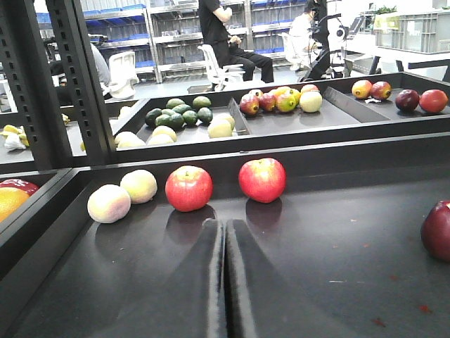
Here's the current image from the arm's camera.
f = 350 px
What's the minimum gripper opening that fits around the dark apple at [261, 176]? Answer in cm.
9.6cm

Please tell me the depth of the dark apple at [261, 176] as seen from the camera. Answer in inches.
27.1in

